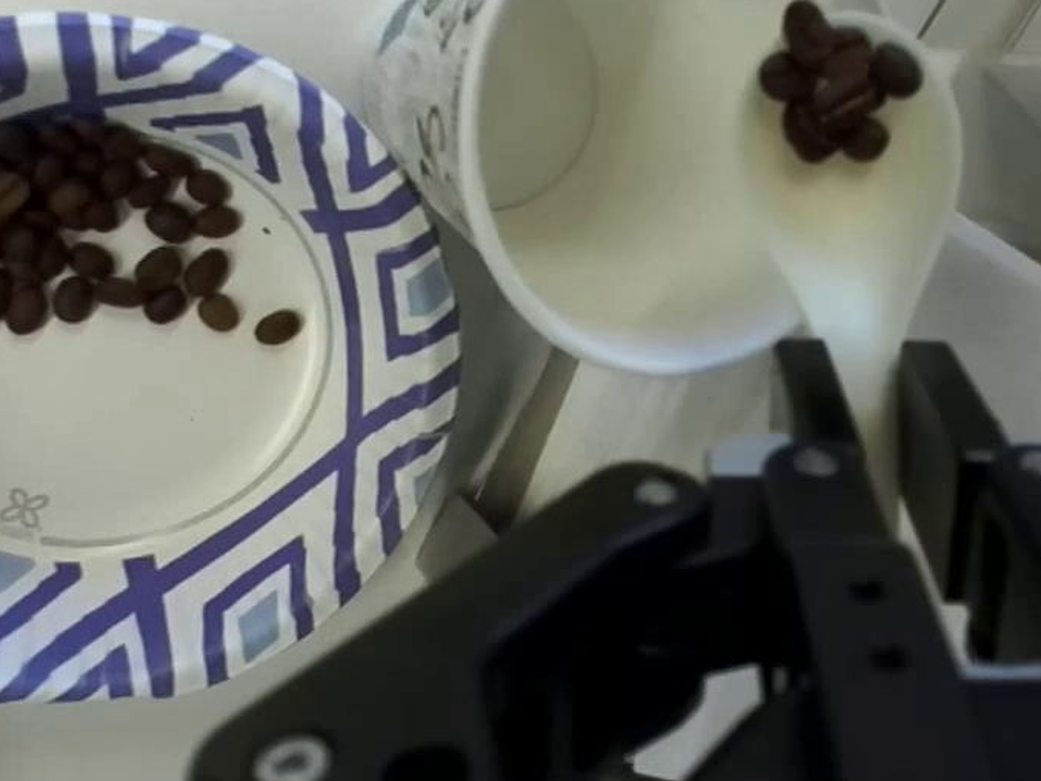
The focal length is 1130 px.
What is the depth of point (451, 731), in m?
0.09
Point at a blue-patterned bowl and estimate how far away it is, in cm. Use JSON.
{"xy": [94, 437], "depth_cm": 26.4}
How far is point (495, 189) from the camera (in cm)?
29.1
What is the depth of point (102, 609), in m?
0.26
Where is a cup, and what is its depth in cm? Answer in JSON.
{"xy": [546, 99], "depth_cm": 29.4}
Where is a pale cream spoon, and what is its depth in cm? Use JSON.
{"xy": [848, 275], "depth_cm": 18.8}
